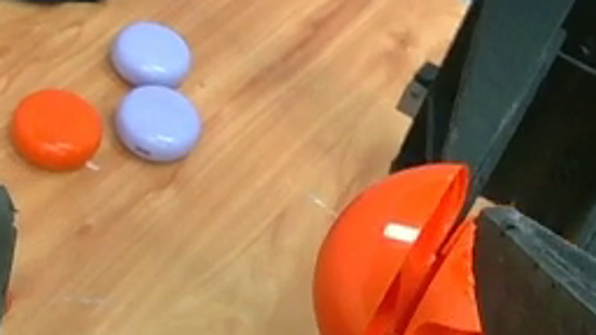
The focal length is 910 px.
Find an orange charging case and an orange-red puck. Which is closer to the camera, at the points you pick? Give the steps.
Orange charging case: at (394, 271), depth ≈ 15.9 cm
Orange-red puck: at (57, 129), depth ≈ 48.8 cm
Comparison: 15.9 < 48.8
Answer: orange charging case
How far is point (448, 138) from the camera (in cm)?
19.9
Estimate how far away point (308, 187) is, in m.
0.548
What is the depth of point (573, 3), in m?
0.196
